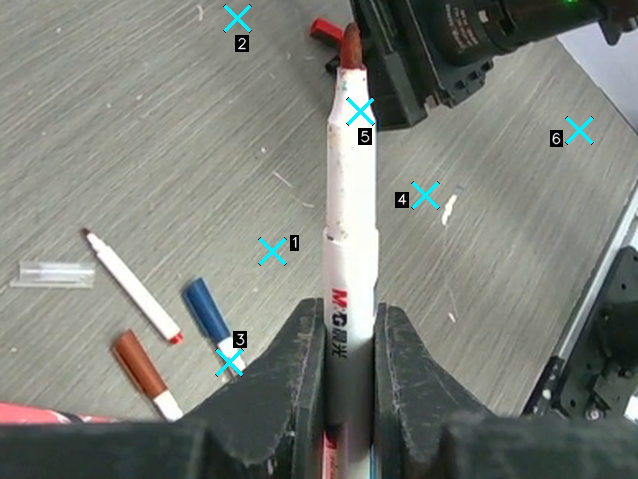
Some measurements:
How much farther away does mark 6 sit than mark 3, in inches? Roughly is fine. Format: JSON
{"answer_in": 10}
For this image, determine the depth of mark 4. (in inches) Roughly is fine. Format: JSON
{"answer_in": 21}
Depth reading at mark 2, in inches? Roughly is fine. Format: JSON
{"answer_in": 19}
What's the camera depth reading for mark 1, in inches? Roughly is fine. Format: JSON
{"answer_in": 18}
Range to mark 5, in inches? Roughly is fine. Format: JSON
{"answer_in": 4}
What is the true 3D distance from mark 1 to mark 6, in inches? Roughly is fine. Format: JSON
{"answer_in": 15}
